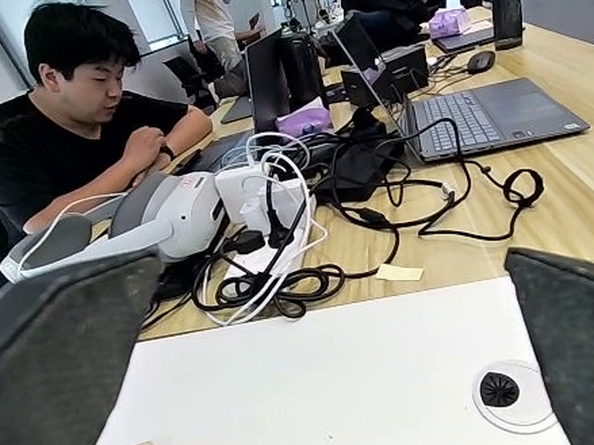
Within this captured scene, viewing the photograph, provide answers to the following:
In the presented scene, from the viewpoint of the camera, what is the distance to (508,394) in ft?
0.91

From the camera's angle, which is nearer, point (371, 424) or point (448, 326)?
point (371, 424)

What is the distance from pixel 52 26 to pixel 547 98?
96.0 centimetres

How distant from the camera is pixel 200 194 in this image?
0.55m

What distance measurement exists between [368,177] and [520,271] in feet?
1.80

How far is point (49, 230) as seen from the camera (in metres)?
0.61

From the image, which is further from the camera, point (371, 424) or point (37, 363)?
point (371, 424)

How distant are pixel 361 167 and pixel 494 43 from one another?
800 millimetres

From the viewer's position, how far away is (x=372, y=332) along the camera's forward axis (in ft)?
1.22

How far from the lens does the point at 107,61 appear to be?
921 millimetres

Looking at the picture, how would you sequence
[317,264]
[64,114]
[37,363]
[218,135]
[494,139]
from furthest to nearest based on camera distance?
[218,135] > [64,114] > [494,139] > [317,264] > [37,363]

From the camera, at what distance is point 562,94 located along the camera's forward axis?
73.1 cm

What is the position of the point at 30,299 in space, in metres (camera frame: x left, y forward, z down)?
(0.041, 0.068, 0.012)

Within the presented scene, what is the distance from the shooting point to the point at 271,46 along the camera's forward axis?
0.92m

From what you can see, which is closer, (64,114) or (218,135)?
(64,114)

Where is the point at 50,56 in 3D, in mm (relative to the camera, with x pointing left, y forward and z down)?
(494, 888, -335)

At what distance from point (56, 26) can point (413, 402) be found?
37.68 inches

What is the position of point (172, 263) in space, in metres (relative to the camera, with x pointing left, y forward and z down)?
(0.162, 0.553, 0.054)

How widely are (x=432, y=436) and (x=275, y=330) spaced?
0.19 m

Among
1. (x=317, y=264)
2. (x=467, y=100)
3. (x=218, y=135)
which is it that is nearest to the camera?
(x=317, y=264)

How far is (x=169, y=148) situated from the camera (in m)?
1.18

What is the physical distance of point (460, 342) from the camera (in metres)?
0.33
